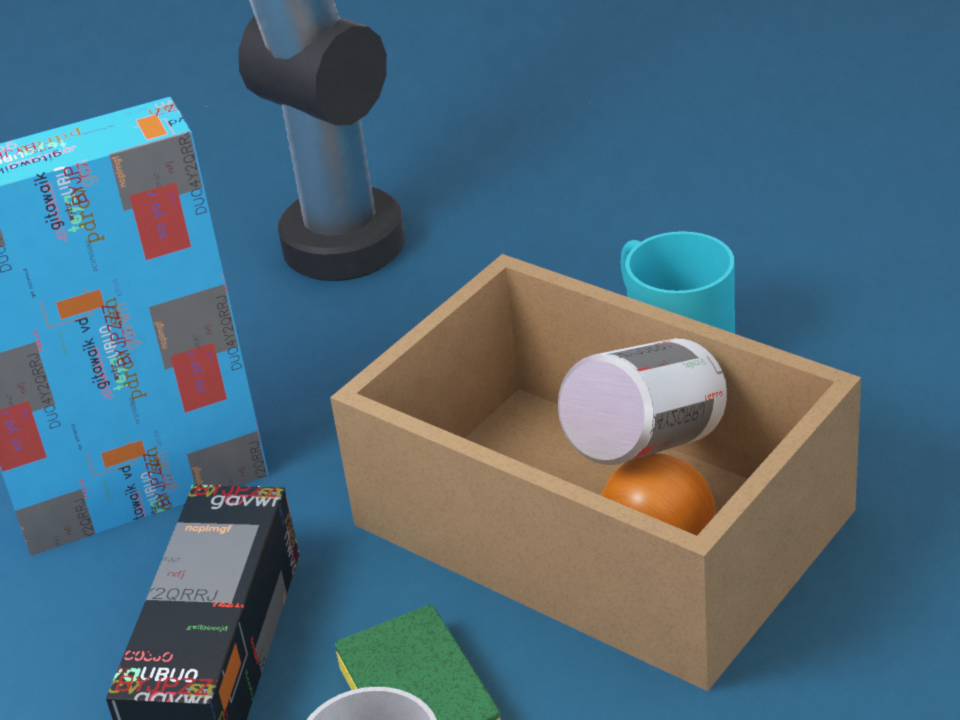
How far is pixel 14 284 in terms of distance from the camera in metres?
1.171

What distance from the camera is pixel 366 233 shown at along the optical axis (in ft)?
5.036

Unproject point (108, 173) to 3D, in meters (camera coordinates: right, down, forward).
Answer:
(-0.243, -0.122, 1.154)

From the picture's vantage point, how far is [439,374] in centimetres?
129.6

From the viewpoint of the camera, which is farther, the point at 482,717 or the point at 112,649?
the point at 112,649

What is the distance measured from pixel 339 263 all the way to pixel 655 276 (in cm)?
28.8

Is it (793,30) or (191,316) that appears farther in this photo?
(793,30)

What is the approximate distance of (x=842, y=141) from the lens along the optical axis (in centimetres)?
164.6

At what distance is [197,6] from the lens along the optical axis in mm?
2010

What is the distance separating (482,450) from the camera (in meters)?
1.158

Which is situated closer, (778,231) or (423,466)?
(423,466)

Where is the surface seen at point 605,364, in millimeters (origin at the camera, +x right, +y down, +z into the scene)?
(82, 3, 1158)

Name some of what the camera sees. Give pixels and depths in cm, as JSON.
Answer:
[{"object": "box", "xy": [114, 329], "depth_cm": 122.0}]

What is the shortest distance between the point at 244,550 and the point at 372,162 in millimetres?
609

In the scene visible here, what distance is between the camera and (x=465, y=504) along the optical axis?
118.7cm

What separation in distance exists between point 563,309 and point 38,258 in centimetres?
38.2

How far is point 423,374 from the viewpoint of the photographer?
50.35 inches

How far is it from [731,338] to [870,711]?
273mm
